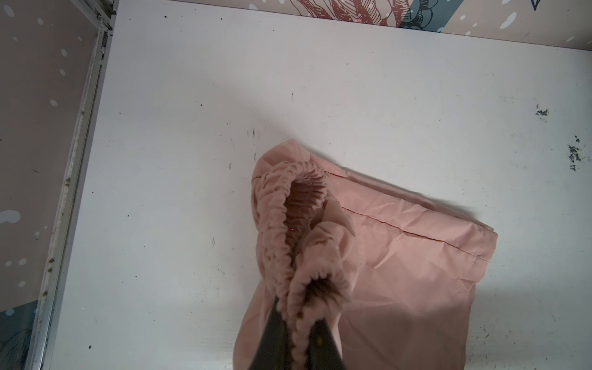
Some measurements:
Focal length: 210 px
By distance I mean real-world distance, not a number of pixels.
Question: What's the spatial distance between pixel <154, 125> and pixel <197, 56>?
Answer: 12.9 cm

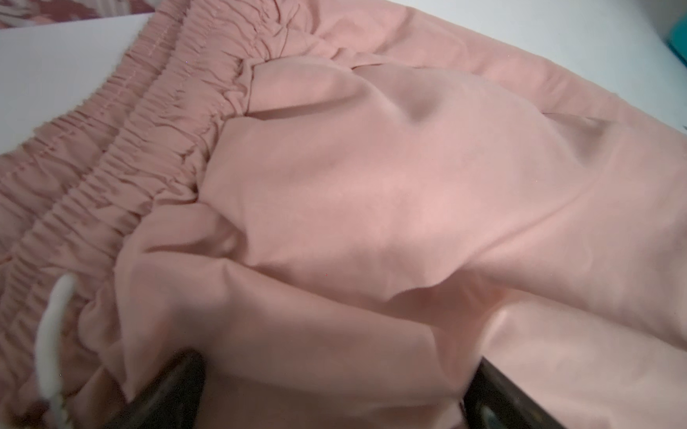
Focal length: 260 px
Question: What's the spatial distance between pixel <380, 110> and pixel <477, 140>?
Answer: 4.7 cm

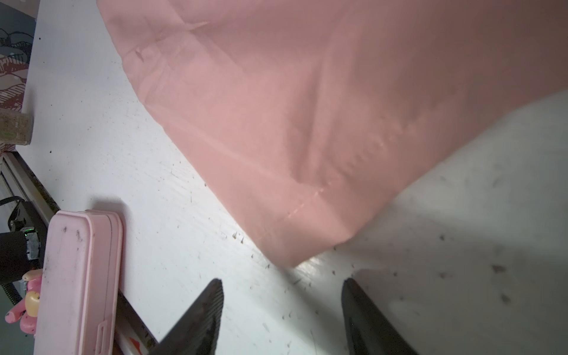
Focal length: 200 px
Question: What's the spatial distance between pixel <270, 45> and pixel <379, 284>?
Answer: 12.2 cm

